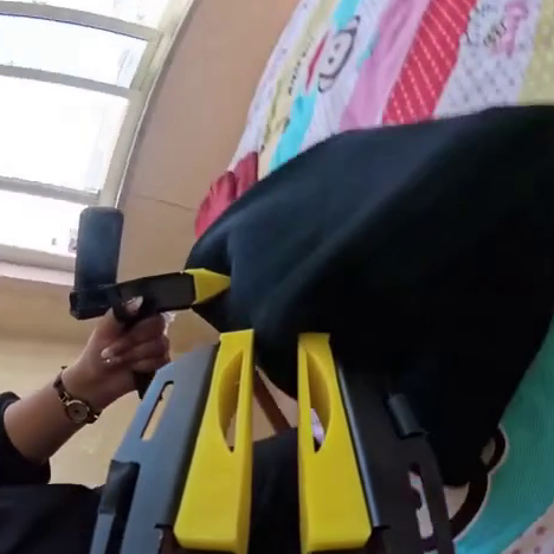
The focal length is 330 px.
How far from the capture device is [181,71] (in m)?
1.35

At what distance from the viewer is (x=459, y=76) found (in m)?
0.41

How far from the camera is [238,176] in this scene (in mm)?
994

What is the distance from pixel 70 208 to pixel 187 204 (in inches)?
26.38

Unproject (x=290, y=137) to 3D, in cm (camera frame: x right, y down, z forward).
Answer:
(3.7, -37.0, 84.6)

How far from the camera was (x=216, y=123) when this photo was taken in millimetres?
1491

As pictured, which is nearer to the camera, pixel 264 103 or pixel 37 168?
pixel 264 103

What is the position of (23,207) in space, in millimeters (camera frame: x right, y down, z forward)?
(-1372, -443, 1480)

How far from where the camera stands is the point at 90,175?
5.166ft

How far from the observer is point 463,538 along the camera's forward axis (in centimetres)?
23.6

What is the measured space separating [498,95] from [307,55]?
0.68m

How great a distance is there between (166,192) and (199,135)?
1.031ft

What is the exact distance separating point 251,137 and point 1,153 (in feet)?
4.56

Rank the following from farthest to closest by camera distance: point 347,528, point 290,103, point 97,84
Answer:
point 97,84, point 290,103, point 347,528

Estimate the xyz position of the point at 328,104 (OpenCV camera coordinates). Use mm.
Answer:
(118, -401, 715)

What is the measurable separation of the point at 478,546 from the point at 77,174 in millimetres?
2018

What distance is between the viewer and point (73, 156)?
150.5 cm

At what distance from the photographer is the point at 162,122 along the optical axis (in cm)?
141.6

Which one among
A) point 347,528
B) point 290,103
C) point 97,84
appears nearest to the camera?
point 347,528

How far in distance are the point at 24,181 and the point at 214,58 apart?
115.4cm

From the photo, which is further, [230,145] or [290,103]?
[230,145]

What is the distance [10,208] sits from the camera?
145.3cm
